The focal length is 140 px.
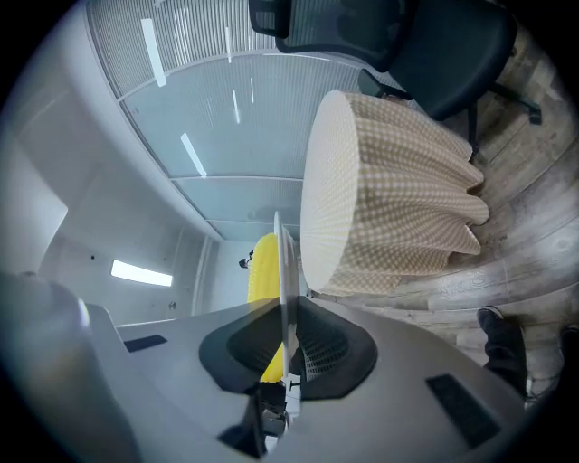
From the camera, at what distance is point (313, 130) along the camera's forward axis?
0.745 metres

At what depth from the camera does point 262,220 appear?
2301 millimetres

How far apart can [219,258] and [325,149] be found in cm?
358.4

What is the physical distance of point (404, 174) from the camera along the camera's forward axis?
24.1 centimetres

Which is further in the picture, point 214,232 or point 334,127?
point 214,232

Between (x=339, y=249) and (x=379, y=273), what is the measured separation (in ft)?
0.522

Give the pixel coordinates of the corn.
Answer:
(262, 264)

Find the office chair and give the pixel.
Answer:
(434,41)

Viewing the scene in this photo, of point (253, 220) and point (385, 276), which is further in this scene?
point (253, 220)

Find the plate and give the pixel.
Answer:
[283,261]

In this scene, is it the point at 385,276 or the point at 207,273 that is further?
the point at 207,273

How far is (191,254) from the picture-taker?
115.90 inches

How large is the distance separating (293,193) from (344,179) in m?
1.371

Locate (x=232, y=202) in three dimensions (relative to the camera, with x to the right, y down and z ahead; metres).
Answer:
(-0.833, -0.416, 1.832)

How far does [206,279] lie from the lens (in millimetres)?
3090

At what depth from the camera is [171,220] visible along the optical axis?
7.564ft

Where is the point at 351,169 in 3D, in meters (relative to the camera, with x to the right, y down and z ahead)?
(0.140, -0.142, 0.283)

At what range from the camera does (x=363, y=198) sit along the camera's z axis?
0.876 feet

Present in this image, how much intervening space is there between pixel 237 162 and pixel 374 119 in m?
1.280

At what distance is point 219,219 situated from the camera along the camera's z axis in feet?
7.588
